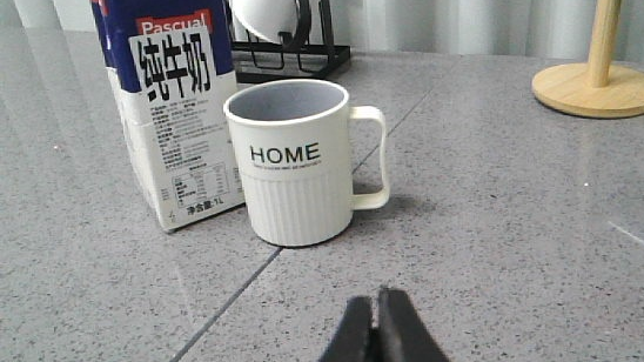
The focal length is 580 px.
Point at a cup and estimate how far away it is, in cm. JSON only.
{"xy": [294, 161], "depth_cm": 36.6}
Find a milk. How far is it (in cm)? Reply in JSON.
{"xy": [167, 82], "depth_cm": 38.1}
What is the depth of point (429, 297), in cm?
34.8
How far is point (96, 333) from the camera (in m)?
0.338
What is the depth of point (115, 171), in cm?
52.2
